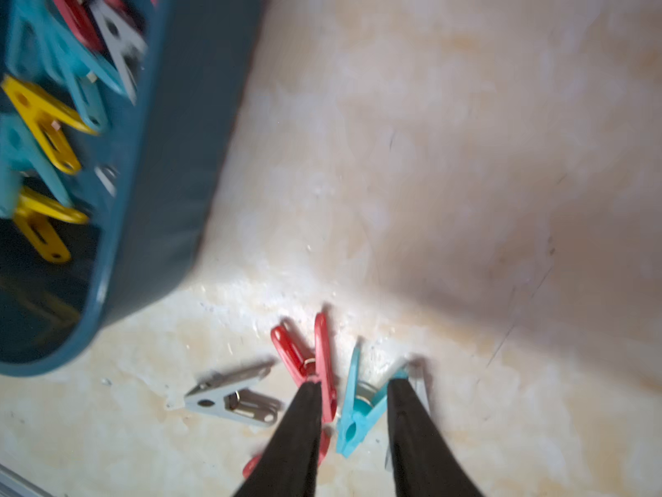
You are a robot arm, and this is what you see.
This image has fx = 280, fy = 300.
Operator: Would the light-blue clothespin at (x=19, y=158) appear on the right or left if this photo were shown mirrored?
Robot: Right.
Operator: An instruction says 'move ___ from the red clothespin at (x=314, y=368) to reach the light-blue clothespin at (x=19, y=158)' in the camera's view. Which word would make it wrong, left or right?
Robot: Right.
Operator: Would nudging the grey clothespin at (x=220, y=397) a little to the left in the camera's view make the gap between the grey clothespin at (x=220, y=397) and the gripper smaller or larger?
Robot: Larger.
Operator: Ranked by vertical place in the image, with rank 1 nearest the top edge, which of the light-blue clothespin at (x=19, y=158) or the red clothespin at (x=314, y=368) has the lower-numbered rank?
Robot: The light-blue clothespin.
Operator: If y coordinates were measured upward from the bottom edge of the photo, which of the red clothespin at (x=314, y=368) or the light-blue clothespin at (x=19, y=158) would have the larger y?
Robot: The light-blue clothespin.
